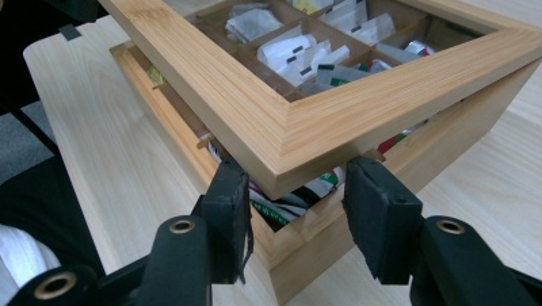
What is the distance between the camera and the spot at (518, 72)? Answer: 18.8 centimeters.
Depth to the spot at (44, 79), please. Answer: 35.7 centimeters.
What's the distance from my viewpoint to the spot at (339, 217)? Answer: 13.4 centimeters.
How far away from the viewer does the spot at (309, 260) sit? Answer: 14.8 centimeters.
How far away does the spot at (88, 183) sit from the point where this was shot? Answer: 25.1 centimeters.
